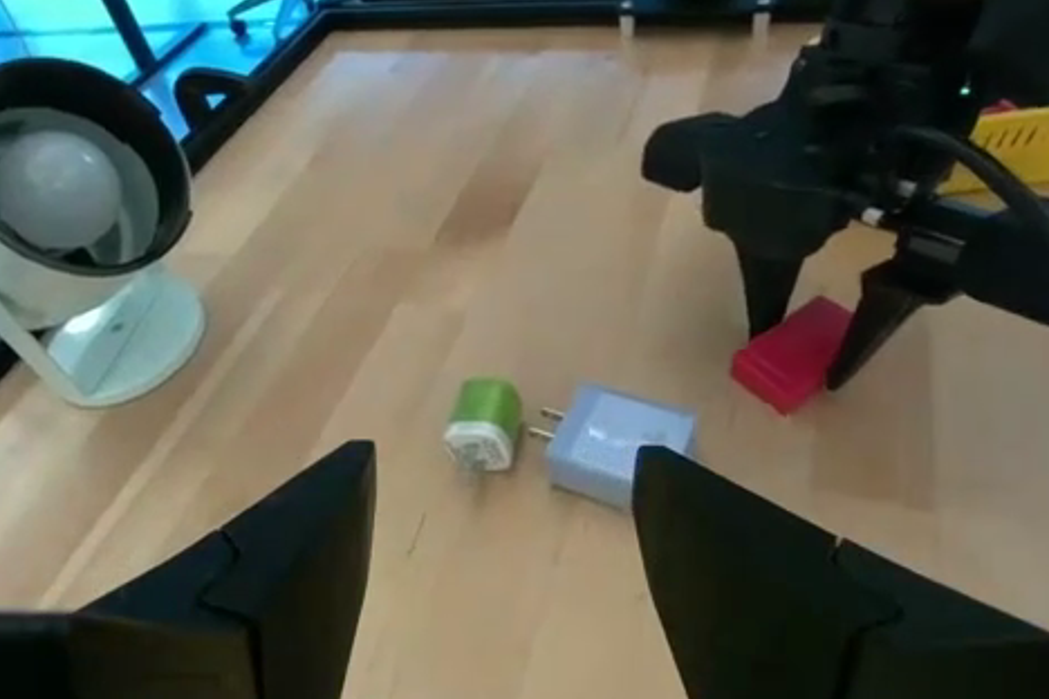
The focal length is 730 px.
For horizontal centring in the photo, must the red block @ (778, 364) travel left or right?
Answer: Left
Taking the red block @ (778, 364) as the fixed target, in which direction, right or left, must the yellow tray @ (1047, 142) travel within the frame?
Answer: Left
The red block @ (778, 364) remains still. In the picture, must the yellow tray @ (1047, 142) travel down or up to get to it?
Answer: Down
At a 2 inches opening, is the red block @ (778, 364) too wide for the gripper fingers?
Answer: No
